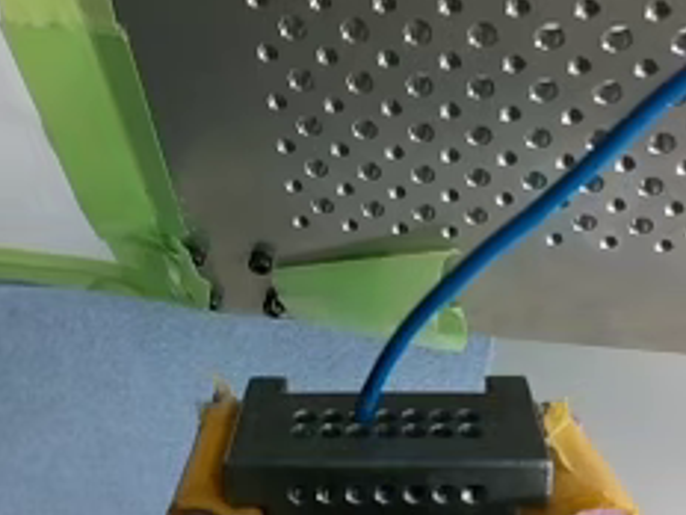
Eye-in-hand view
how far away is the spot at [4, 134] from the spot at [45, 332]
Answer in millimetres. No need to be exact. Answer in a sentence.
The spot at [45, 332] and the spot at [4, 134] sit about 146 millimetres from each other.
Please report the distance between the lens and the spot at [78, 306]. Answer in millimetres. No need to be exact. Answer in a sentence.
The range from the camera to the spot at [78, 306] is 464 millimetres.
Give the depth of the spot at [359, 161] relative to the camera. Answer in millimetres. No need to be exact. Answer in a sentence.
Relative to the camera, the spot at [359, 161] sits at a depth of 339 millimetres.
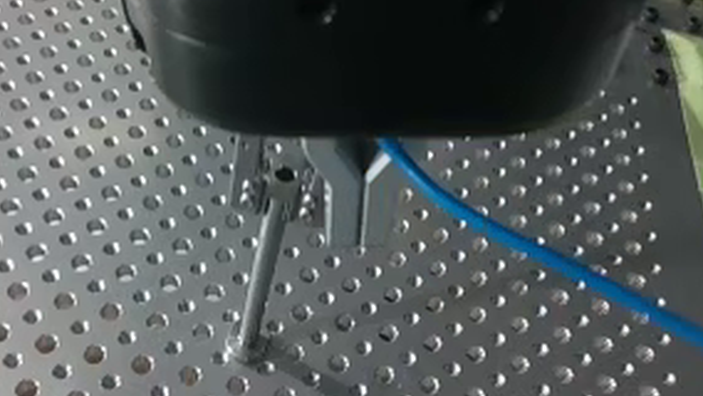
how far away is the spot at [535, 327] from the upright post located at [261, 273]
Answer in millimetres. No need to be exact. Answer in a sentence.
The upright post located at [261, 273] and the spot at [535, 327] sit about 151 millimetres from each other.
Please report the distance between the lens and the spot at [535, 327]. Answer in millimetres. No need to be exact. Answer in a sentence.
The range from the camera to the spot at [535, 327] is 358 millimetres.
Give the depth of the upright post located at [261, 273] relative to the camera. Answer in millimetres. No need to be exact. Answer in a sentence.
Relative to the camera, the upright post located at [261, 273] sits at a depth of 270 millimetres.
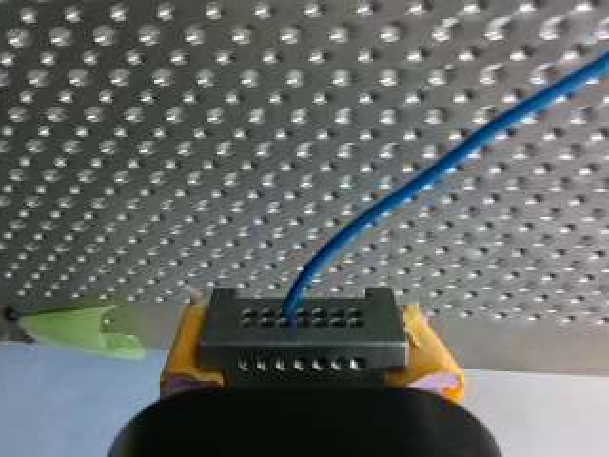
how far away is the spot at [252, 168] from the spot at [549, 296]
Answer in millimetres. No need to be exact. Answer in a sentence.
The spot at [549, 296] and the spot at [252, 168] sit about 193 millimetres from each other.
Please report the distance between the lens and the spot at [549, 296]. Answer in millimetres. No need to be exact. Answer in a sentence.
The range from the camera to the spot at [549, 296] is 345 millimetres.
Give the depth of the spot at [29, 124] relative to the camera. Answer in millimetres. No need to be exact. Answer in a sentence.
Relative to the camera, the spot at [29, 124] sits at a depth of 293 millimetres.
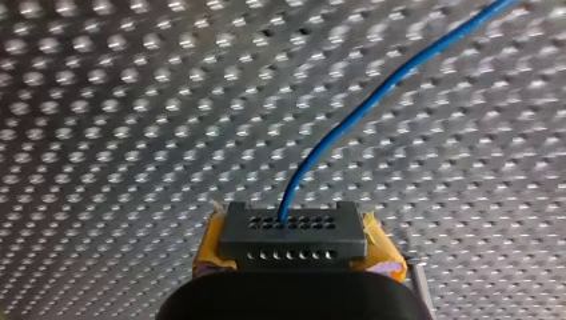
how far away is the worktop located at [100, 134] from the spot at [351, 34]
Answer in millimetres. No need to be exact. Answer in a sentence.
The spot at [351, 34] and the worktop located at [100, 134] sit about 171 millimetres from each other.
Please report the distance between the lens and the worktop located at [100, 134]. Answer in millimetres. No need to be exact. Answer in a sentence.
The range from the camera to the worktop located at [100, 134] is 265 millimetres.
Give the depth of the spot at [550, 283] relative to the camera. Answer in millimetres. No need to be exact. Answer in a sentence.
Relative to the camera, the spot at [550, 283] sits at a depth of 345 millimetres.
